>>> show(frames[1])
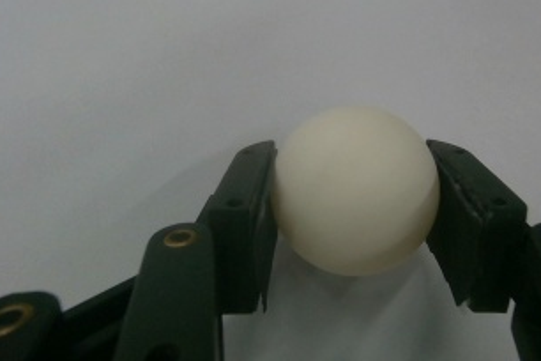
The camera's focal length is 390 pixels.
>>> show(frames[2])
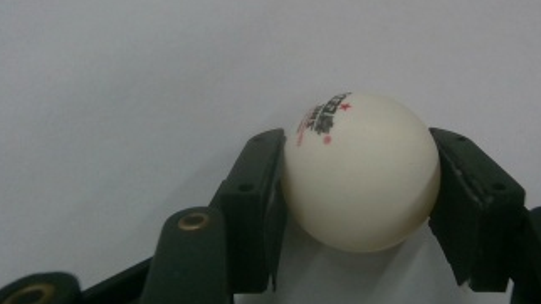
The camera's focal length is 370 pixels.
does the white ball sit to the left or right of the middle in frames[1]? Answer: Right.
